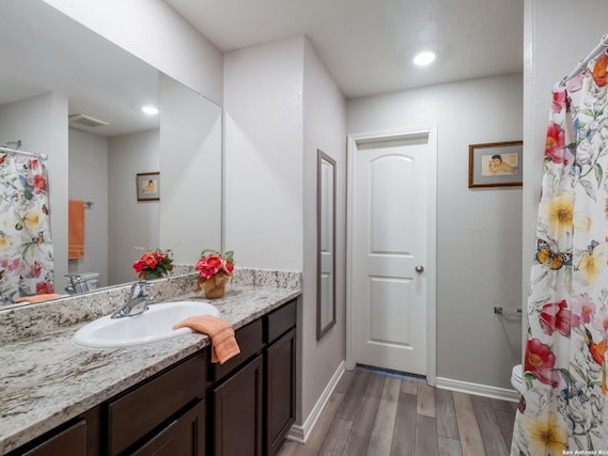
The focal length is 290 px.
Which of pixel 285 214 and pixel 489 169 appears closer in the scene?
pixel 285 214

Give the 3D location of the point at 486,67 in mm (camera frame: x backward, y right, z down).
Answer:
(-2107, 1342, -1175)

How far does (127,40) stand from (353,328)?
2.54 m

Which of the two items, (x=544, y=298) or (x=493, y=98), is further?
(x=493, y=98)

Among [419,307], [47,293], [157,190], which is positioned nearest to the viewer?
[47,293]

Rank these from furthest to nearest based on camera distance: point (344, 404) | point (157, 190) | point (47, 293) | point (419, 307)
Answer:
point (419, 307) → point (344, 404) → point (157, 190) → point (47, 293)

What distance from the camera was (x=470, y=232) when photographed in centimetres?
226

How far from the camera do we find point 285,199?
1.83m

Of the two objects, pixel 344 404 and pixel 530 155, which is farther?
pixel 344 404

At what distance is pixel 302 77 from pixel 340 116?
81 centimetres

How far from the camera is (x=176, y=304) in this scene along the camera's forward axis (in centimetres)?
145

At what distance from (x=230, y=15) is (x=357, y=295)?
2.28 m

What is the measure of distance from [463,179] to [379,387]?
1.80 meters

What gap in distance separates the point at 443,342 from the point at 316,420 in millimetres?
1181

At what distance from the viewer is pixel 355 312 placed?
105 inches

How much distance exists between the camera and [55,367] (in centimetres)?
84

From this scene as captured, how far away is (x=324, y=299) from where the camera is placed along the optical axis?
216 centimetres

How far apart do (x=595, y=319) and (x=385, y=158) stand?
75.1 inches

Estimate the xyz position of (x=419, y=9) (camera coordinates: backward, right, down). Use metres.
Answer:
(-1.57, 0.63, -1.19)

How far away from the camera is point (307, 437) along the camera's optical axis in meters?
1.79

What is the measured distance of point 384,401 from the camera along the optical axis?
2.16 metres

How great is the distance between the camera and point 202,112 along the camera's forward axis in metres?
1.89

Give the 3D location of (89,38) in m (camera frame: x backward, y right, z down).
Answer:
(-1.28, -0.91, -0.81)
